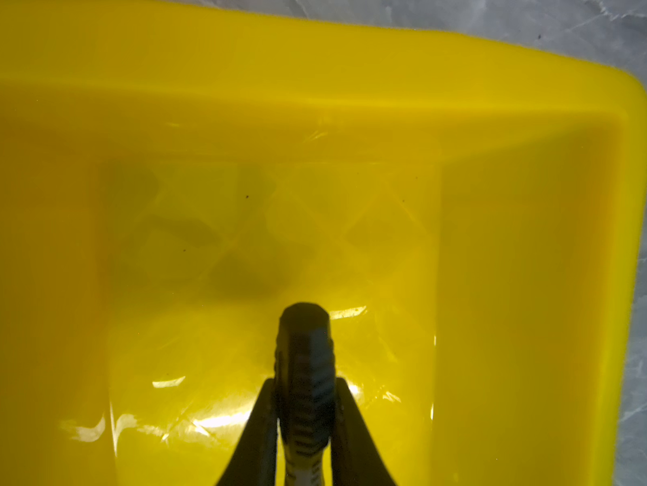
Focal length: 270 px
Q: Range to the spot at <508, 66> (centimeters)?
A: Roughly 6.5 cm from the viewpoint.
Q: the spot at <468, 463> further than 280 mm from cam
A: No.
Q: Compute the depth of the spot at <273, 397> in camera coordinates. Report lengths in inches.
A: It's roughly 3.1 in from the lens.
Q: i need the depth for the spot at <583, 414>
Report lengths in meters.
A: Approximately 0.083 m.
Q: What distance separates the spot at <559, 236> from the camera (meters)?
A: Depth: 0.086 m.
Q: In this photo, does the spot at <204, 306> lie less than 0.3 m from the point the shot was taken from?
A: Yes.
